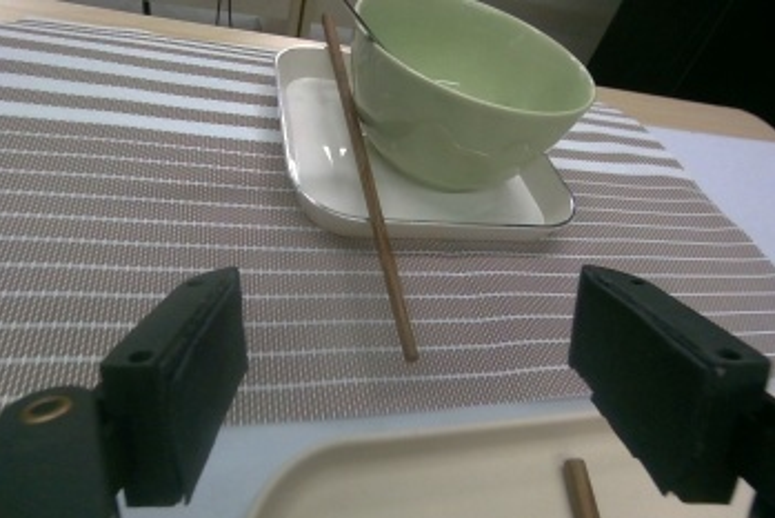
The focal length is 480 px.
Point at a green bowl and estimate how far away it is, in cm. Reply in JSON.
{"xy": [458, 70], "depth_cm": 28.2}
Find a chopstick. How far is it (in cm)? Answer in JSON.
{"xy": [387, 256], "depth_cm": 19.1}
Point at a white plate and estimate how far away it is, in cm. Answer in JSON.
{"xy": [514, 212], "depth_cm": 25.7}
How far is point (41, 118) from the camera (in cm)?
22.1
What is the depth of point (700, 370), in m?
0.06
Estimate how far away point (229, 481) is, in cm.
14.0
